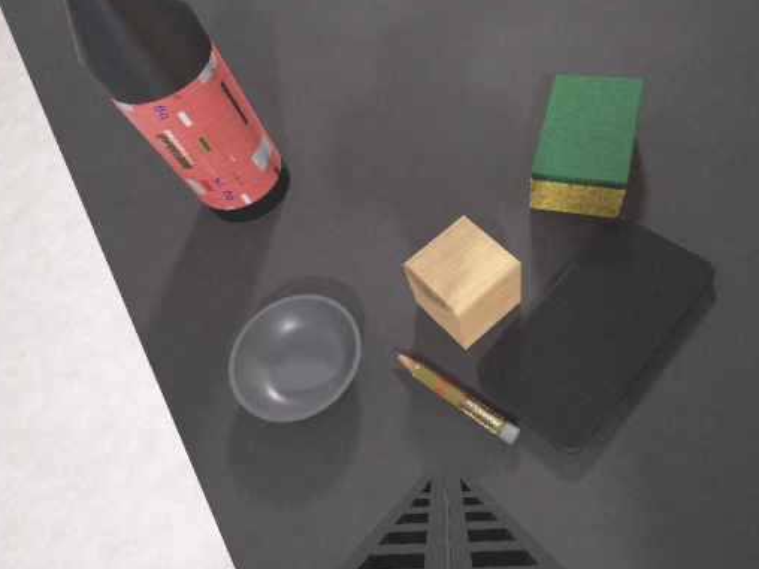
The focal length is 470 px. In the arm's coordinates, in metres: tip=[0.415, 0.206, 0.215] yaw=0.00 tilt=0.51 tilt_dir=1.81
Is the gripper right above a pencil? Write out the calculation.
Pencil: at (462, 399)
Spot straight below the gripper: (476, 510)
Offset right in the image ≈ -0.005 m
Offset up in the image ≈ 0.058 m
Image right, in the arm's axes = (cos(yaw), sin(yaw)) = (cos(0.00), sin(0.00)) = (1.000, 0.000)
Image up, in the arm's axes = (-sin(yaw), cos(yaw)) = (0.000, 1.000)
Move = offset right · image right + offset up · image up = -0.005 · (1.000, 0.000) + 0.058 · (0.000, 1.000) = (-0.005, 0.058) m
New position = tip + move = (0.415, 0.206) + (-0.005, 0.058) = (0.410, 0.264) m
Length of the move = √((-0.005)² + 0.058²) = 0.058 m
Lined up (within 0.02 m)? 0.058 ≥ 0.02, so no
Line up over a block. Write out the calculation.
Block: at (465, 281)
Spot straight below the gripper: (476, 510)
Offset right in the image ≈ 0.003 m
Offset up in the image ≈ 0.112 m
Image right, in the arm's axes = (cos(yaw), sin(yaw)) = (cos(0.00), sin(0.00)) = (1.000, 0.000)
Image up, in the arm's axes = (-sin(yaw), cos(yaw)) = (0.000, 1.000)
Move = offset right · image right + offset up · image up = 0.003 · (1.000, 0.000) + 0.112 · (0.000, 1.000) = (0.003, 0.112) m
New position = tip + move = (0.415, 0.206) + (0.003, 0.112) = (0.418, 0.318) m
Length of the move = √(0.003² + 0.112²) = 0.112 m
Lined up to begin with (within 0.02 m)? 0.112 ≥ 0.02, so no
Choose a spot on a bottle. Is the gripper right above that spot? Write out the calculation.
Bottle: at (178, 94)
Spot straight below the gripper: (476, 510)
Offset right in the image ≈ -0.145 m
Offset up in the image ≈ 0.214 m
Image right, in the arm's axes = (cos(yaw), sin(yaw)) = (cos(0.00), sin(0.00)) = (1.000, 0.000)
Image up, in the arm's axes = (-sin(yaw), cos(yaw)) = (0.000, 1.000)
Move = offset right · image right + offset up · image up = -0.145 · (1.000, 0.000) + 0.214 · (0.000, 1.000) = (-0.145, 0.214) m
New position = tip + move = (0.415, 0.206) + (-0.145, 0.214) = (0.270, 0.420) m
Length of the move = √((-0.145)² + 0.214²) = 0.258 m
Lined up (within 0.02 m)? 0.258 ≥ 0.02, so no
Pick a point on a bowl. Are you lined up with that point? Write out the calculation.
Bowl: at (295, 357)
Spot straight below the gripper: (476, 510)
Offset right in the image ≈ -0.109 m
Offset up in the image ≈ 0.094 m
Image right, in the arm's axes = (cos(yaw), sin(yaw)) = (cos(0.00), sin(0.00)) = (1.000, 0.000)
Image up, in the arm's axes = (-sin(yaw), cos(yaw)) = (0.000, 1.000)
Move = offset right · image right + offset up · image up = -0.109 · (1.000, 0.000) + 0.094 · (0.000, 1.000) = (-0.109, 0.094) m
New position = tip + move = (0.415, 0.206) + (-0.109, 0.094) = (0.306, 0.300) m
Length of the move = √((-0.109)² + 0.094²) = 0.144 m
Lined up (within 0.02 m)? 0.144 ≥ 0.02, so no
